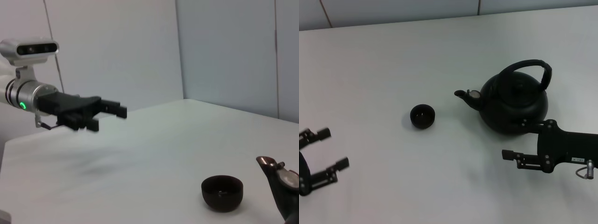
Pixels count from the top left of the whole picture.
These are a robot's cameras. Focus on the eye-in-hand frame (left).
Question: Which one is farther, camera-wise: the spout located at x=275, y=172 or the teacup located at x=222, y=191? Tell me briefly.
Answer: My answer is the teacup.

Question: In this picture, how far from the camera is the spot at x=264, y=32? Tell me briefly.
Answer: Depth: 0.656 m.

Question: How far away from the viewer does the spot at x=200, y=41 sit? Tell me briefly.
Answer: About 0.856 m.

Question: Report the point-to-point distance between the spot at x=284, y=179 and the spot at x=264, y=32. Tell me briefly.
Answer: Estimated: 0.502 m.

Question: Say whether the spot at x=284, y=179 sits closer to the lens than the spot at x=230, y=107 does.
Answer: Yes.

